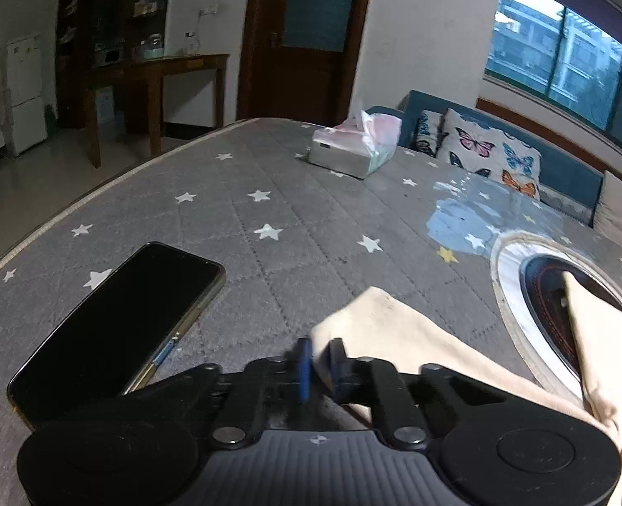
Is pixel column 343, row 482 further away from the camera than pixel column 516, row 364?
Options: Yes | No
No
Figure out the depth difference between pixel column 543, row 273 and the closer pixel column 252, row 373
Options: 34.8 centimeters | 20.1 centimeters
20.1 centimeters
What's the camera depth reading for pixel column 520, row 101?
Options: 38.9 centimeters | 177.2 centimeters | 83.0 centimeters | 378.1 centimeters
177.2 centimeters
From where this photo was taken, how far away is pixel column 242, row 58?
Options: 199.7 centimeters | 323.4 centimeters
199.7 centimeters
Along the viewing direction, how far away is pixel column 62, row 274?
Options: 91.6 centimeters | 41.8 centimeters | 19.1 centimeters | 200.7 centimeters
19.1 centimeters
